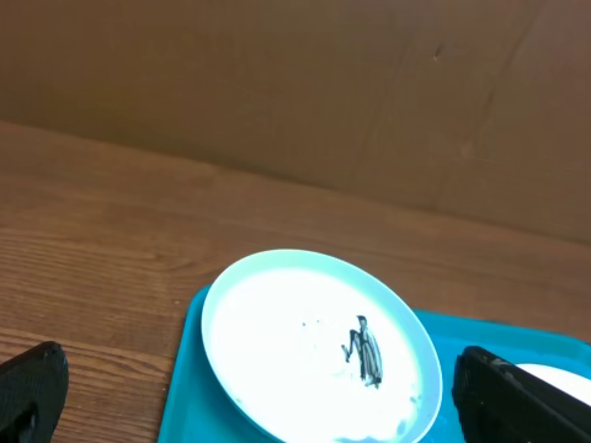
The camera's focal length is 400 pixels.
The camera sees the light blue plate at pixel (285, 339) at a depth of 317mm.
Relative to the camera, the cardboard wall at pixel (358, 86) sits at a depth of 556mm.
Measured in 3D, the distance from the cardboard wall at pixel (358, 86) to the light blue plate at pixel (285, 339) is 378mm.
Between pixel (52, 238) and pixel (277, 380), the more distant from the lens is pixel (52, 238).
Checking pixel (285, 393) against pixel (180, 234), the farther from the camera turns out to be pixel (180, 234).
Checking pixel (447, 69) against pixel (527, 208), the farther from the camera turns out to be pixel (527, 208).
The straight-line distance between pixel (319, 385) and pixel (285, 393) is 28mm.
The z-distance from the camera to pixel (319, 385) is 292mm.
